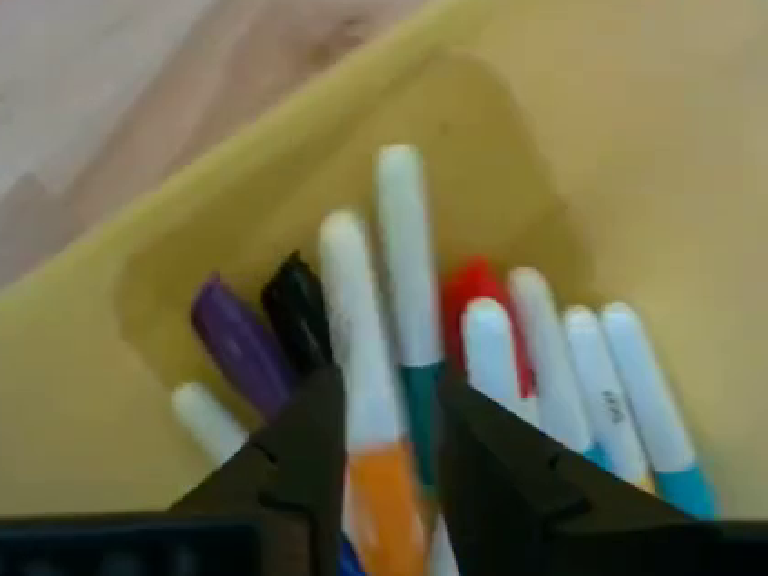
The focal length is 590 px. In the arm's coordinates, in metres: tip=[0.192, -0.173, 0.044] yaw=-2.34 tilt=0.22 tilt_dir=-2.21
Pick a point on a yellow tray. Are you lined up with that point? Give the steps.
Yellow tray: at (663, 162)
Spot straight below the gripper: (364, 349)
Error right in the picture ≈ 0.079 m
Error up in the picture ≈ 0.038 m
Picture right, in the arm's axes = (cos(yaw), sin(yaw)) = (cos(-2.34), sin(-2.34)) = (-0.696, -0.718)
Picture up, in the arm's axes = (-sin(yaw), cos(yaw)) = (0.718, -0.696)
Move = error right × picture right + error up × picture up = 0.079 × (-0.696, -0.718) + 0.038 × (0.718, -0.696) = (-0.028, -0.083) m
Target = tip + move = (0.192, -0.173) + (-0.028, -0.083) = (0.164, -0.256) m
Distance to move = √((-0.028)² + (-0.083)²) = 0.088 m
Lined up (within 0.02 m)? 0.088 ≥ 0.02, so no
